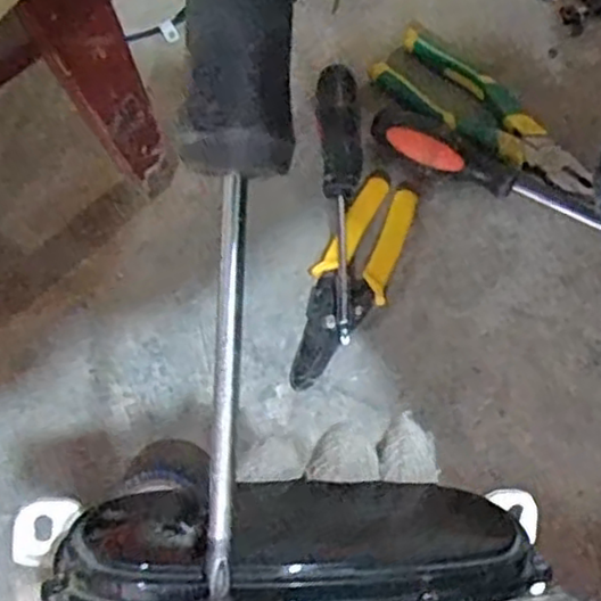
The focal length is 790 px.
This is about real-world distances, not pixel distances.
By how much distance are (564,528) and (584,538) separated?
0.044 ft

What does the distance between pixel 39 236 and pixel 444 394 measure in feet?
1.01

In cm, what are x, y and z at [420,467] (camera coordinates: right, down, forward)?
(3.9, 5.3, 25.3)

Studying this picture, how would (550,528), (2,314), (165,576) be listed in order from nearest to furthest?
(165,576), (550,528), (2,314)

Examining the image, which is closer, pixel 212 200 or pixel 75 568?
pixel 75 568

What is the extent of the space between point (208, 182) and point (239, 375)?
0.522ft

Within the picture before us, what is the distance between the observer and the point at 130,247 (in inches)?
22.80

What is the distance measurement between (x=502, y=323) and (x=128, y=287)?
26.4 centimetres

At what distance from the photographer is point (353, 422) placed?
1.721 ft

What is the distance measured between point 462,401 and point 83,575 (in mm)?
365

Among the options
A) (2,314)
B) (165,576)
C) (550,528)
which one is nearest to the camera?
(165,576)

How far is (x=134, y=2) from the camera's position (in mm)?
633

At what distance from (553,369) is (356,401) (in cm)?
13.6

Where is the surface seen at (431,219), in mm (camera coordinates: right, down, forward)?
(97, -60, 575)

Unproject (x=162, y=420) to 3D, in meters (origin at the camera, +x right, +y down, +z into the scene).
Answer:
(-0.091, 0.079, 0.534)

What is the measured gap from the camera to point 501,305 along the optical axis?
55.0 centimetres

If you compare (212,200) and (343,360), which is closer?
(343,360)

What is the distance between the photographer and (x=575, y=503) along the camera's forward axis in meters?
0.50

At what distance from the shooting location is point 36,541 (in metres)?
0.23

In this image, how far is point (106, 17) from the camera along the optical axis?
427 millimetres

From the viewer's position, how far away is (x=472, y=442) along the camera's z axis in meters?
0.52

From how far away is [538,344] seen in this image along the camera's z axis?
53.8cm

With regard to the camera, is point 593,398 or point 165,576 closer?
point 165,576
